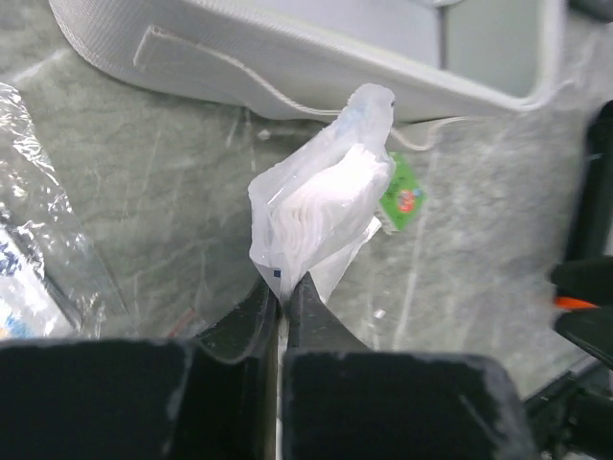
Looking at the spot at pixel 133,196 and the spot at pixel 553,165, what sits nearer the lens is the spot at pixel 133,196.
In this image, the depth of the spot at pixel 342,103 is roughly 17 cm.
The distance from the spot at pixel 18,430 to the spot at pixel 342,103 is 17 cm.
